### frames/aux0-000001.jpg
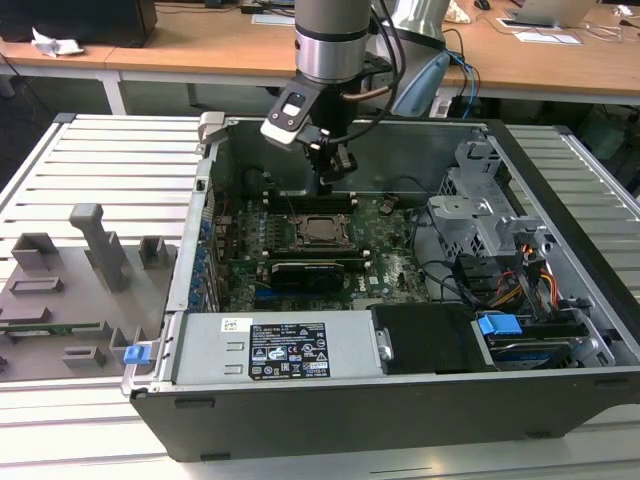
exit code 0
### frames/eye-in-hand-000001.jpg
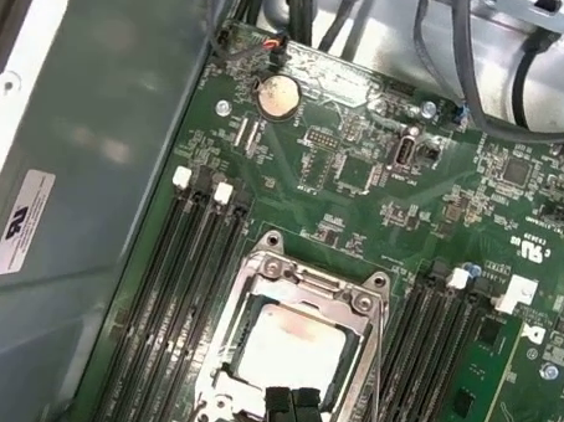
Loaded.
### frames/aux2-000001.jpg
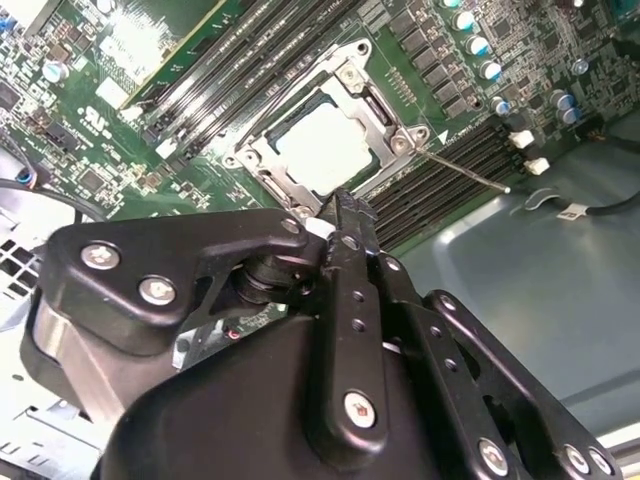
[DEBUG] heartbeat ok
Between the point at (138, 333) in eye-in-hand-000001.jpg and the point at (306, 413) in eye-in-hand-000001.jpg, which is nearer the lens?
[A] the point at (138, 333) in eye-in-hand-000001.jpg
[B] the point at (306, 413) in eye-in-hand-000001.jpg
[B] the point at (306, 413) in eye-in-hand-000001.jpg
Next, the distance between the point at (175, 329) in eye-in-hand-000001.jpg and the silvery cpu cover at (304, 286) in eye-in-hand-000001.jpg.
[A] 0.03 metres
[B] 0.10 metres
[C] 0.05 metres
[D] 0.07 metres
[D] 0.07 metres
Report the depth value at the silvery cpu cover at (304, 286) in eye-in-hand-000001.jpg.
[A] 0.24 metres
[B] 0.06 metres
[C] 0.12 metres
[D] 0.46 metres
[A] 0.24 metres
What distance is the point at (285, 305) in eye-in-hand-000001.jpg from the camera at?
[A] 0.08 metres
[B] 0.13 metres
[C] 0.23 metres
[C] 0.23 metres
